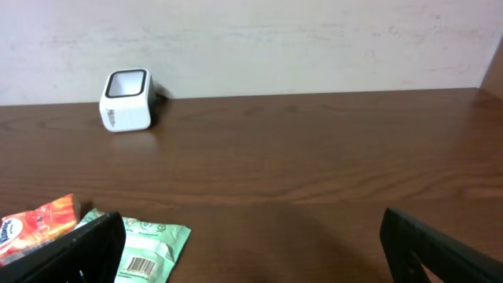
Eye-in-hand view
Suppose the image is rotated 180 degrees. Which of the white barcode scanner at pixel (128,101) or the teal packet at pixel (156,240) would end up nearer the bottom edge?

The white barcode scanner

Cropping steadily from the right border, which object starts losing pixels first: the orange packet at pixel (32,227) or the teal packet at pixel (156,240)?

The teal packet

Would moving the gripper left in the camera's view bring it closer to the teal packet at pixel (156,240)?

Yes

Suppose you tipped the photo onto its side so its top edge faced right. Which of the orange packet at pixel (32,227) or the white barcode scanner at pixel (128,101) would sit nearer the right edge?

The white barcode scanner

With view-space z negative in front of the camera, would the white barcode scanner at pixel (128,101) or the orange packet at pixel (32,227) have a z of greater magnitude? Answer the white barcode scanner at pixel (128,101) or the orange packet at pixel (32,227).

The white barcode scanner

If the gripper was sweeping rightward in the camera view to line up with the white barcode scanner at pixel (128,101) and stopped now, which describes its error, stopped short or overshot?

Overshot

